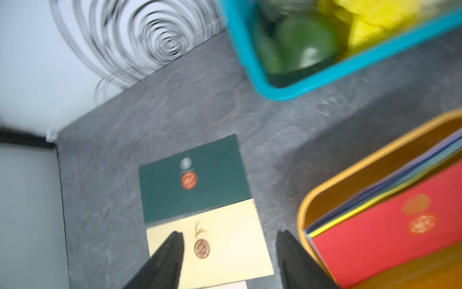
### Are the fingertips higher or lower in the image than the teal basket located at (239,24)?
Lower.

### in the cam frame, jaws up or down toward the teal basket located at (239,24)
Up.

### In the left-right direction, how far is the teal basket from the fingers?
Right: 1.3cm.

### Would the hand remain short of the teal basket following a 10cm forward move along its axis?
Yes.

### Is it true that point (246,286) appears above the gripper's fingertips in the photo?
No.

